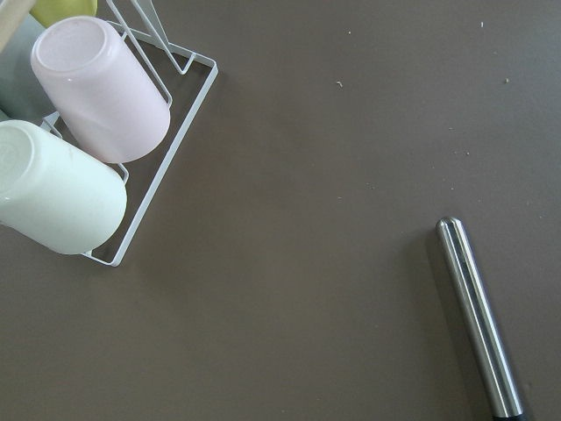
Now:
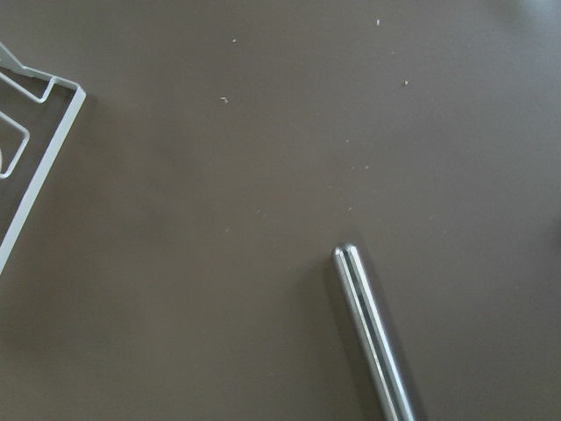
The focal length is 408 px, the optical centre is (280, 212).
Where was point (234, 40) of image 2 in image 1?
[349, 32]
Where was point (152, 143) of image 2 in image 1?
[276, 117]
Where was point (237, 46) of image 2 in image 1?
[353, 38]
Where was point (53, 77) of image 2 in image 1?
[193, 53]
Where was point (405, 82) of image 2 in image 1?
[506, 80]
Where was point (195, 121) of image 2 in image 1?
[314, 100]
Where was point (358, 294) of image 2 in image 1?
[461, 260]
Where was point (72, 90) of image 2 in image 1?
[208, 66]
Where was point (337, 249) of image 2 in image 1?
[442, 221]
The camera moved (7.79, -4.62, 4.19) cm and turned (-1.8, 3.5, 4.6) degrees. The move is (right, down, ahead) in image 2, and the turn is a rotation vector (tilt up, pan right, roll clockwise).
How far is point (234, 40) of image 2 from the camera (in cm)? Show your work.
Same point in image 1: (349, 32)
Lens distortion: small
Without the rotation = (349, 32) rotated by (1.8, -3.5, -4.6) degrees = (309, 14)
Parallax in x = 309 - 234 = 75 px
Pixels from centre = 309 - 280 = 29 px
Depth = (focal length * move right - pixels from centre * move ahead) / parallax = (408 * 7.79 - 29 * 4.19) / 75 = (3178.32 - 121.51) / 75 = 3056.81 / 75 = 40.8 cm
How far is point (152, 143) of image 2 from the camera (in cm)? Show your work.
Same point in image 1: (276, 117)
Lens distortion: small
Without the rotation = (276, 117) rotated by (1.8, -3.5, -4.6) degrees = (243, 105)
Parallax in x = 243 - 152 = 91 px
Pixels from centre = 243 - 280 = -37 px
Depth = (focal length * move right - pixels from centre * move ahead) / parallax = (408 * 7.79 - (-37) * 4.19) / 91 = (3178.32 - (-155.03)) / 91 = 3333.35 / 91 = 36.6 cm
